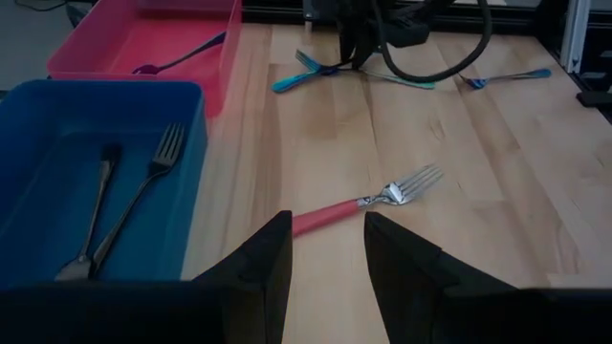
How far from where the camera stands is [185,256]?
0.279m

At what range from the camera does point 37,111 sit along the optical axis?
322mm

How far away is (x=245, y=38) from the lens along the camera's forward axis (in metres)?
0.500

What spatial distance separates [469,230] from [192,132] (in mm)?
285

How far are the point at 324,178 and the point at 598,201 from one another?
12.01 inches

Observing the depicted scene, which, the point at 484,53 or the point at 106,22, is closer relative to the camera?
the point at 106,22

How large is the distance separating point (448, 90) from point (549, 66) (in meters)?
0.207

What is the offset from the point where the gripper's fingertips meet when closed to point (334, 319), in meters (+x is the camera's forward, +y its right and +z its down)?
(0.144, 0.011, 0.100)

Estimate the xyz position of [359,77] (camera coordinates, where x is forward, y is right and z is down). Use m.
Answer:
(0.452, 0.074, -0.142)

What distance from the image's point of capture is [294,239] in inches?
11.62

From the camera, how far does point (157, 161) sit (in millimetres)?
324

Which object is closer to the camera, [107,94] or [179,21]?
[107,94]

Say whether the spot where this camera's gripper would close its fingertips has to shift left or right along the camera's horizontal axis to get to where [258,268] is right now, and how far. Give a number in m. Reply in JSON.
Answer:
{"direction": "left", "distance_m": 0.021}

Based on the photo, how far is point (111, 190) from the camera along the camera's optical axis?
31.3cm

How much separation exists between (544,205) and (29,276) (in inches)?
19.69

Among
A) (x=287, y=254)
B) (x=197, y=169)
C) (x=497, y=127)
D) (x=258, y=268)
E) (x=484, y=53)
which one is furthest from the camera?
(x=484, y=53)

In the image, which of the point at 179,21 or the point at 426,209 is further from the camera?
the point at 179,21

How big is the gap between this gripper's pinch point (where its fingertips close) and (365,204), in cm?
21.3

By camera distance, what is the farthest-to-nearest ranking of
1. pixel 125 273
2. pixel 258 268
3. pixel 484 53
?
pixel 484 53
pixel 125 273
pixel 258 268

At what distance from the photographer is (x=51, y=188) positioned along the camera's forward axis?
1.019 feet

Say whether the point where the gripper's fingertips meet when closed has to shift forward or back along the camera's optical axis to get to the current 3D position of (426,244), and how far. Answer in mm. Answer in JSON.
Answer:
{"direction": "back", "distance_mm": 29}

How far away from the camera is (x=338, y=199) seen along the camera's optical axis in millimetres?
325

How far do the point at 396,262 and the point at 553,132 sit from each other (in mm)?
448

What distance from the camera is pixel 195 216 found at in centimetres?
30.3

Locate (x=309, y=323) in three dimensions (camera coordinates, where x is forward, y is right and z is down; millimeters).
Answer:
(251, 1, 121)

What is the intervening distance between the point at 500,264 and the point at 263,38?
1.481 ft

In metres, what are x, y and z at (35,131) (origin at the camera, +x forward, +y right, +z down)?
(0.321, -0.286, -0.046)
